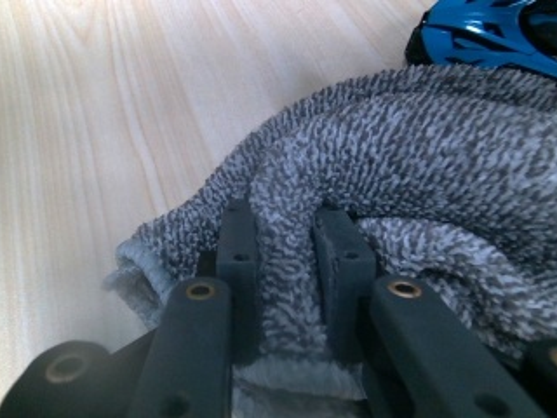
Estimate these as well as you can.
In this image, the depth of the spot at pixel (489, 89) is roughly 9.9 cm.
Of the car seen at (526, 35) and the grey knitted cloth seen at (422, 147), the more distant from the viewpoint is the car.
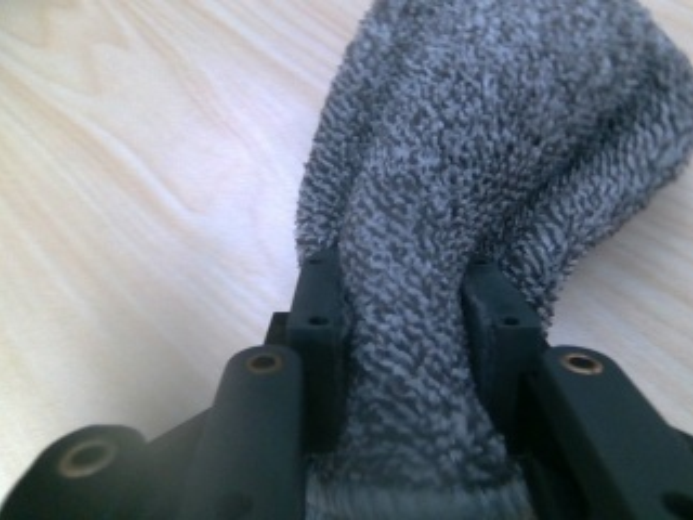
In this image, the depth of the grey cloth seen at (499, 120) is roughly 8.4 cm.
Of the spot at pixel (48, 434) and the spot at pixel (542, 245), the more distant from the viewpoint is the spot at pixel (48, 434).
